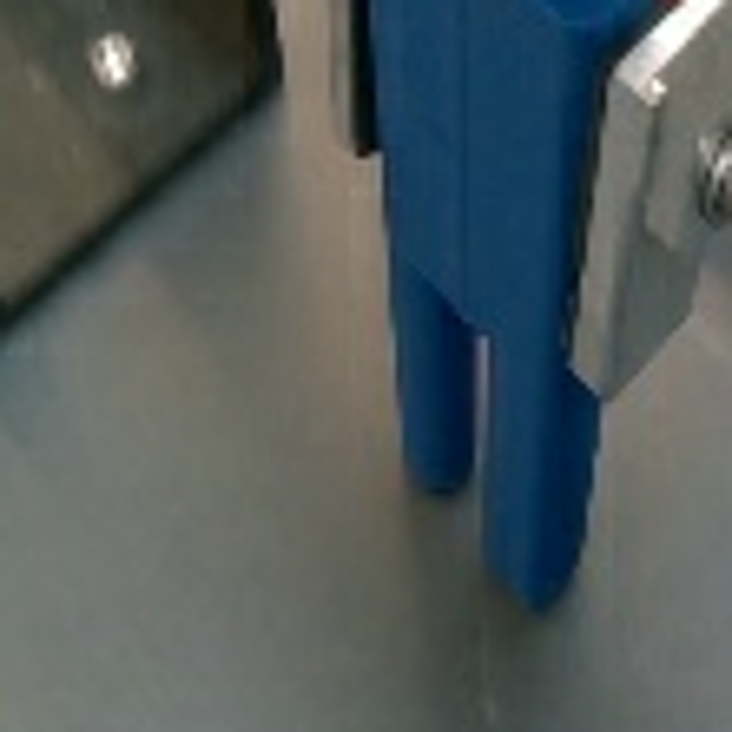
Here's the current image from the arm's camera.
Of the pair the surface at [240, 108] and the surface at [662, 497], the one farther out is the surface at [240, 108].
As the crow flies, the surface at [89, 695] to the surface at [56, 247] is 7.6 cm.
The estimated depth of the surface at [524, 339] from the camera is 14.0 cm.
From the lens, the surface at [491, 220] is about 13.3 cm away.
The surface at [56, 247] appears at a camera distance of 22.7 cm.
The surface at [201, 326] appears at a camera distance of 22.3 cm.
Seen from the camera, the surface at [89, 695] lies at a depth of 18.9 cm.
